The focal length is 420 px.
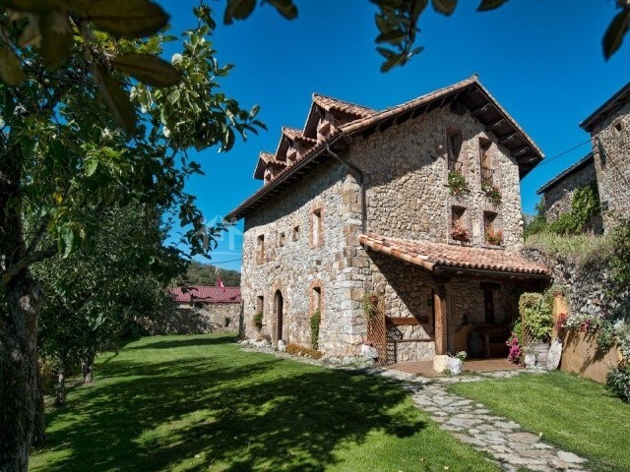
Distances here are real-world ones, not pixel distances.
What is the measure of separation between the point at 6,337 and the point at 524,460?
16.8 ft

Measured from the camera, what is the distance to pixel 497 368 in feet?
32.2

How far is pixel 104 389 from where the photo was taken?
9219 millimetres

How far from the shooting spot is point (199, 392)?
8.38 meters

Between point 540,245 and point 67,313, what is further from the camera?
point 540,245

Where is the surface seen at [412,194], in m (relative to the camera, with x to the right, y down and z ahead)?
(2.92, -1.25, 12.50)

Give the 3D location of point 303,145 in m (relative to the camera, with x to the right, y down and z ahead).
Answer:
(-0.40, -3.21, 14.79)

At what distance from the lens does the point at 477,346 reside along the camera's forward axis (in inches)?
479

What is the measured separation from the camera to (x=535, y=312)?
1031 centimetres

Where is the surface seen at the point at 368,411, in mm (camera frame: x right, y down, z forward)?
(802, 2628, 6270)

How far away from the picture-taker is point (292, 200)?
14977 mm

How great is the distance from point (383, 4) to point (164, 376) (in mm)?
11520

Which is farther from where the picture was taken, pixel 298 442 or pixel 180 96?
pixel 298 442

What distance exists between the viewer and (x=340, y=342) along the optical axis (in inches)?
444

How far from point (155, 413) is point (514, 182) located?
43.9 feet

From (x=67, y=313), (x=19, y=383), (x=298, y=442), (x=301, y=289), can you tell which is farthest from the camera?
(x=301, y=289)

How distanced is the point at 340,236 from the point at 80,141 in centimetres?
883

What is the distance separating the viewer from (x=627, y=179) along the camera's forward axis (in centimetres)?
1538

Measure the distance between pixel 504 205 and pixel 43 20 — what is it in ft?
50.8

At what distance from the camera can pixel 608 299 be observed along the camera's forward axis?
8961mm

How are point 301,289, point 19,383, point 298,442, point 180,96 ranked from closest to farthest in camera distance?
point 180,96 → point 19,383 → point 298,442 → point 301,289

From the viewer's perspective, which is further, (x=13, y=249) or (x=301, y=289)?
(x=301, y=289)

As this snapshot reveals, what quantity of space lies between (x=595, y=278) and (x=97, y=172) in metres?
10.5
